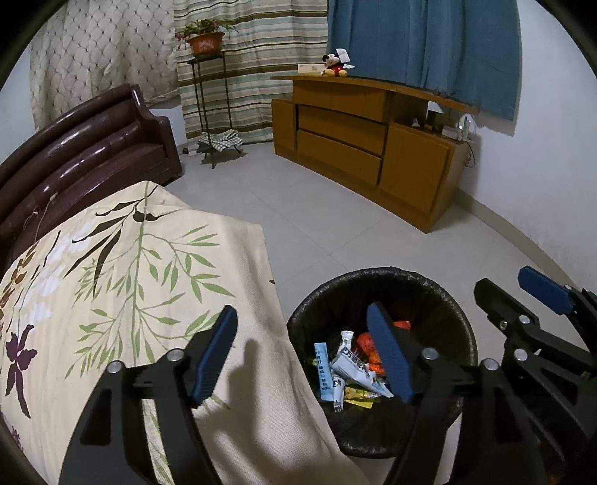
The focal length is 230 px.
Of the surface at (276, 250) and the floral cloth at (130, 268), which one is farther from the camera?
the surface at (276, 250)
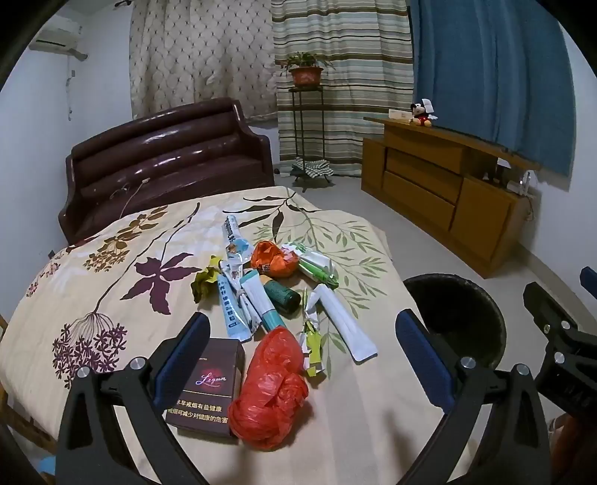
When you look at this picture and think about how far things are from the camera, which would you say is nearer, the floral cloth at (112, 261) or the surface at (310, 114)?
the floral cloth at (112, 261)
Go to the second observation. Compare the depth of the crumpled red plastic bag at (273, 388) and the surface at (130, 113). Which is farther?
the surface at (130, 113)
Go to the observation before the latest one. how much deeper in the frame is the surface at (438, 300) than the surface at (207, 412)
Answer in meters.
0.171 metres
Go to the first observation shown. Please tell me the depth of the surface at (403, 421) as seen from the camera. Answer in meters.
0.198 metres
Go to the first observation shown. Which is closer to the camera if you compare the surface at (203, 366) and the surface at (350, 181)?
the surface at (203, 366)
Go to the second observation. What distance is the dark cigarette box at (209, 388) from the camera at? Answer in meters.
0.146 metres
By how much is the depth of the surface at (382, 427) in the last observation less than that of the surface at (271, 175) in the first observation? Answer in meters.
1.422 metres
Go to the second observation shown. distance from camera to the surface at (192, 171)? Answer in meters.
1.734 metres
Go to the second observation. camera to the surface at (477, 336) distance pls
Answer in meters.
0.325 metres
